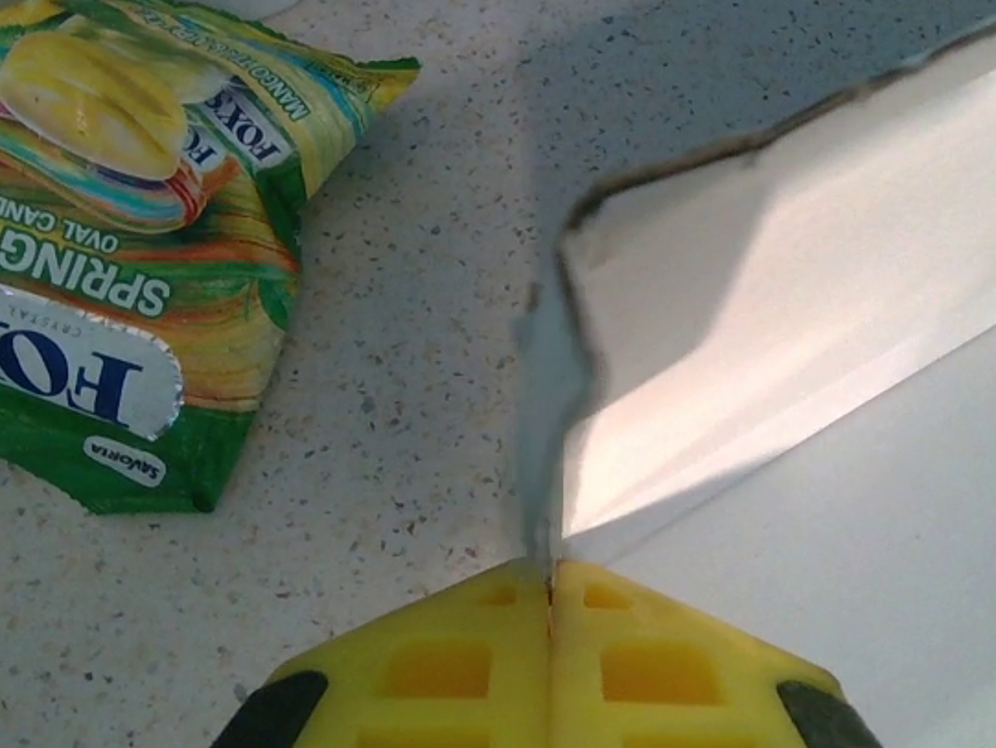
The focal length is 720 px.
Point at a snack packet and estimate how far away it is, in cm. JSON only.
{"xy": [146, 139], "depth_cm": 19.2}
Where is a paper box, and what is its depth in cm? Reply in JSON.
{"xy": [866, 395], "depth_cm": 22.2}
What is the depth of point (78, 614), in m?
0.20
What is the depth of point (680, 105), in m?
0.26
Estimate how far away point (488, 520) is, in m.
0.21
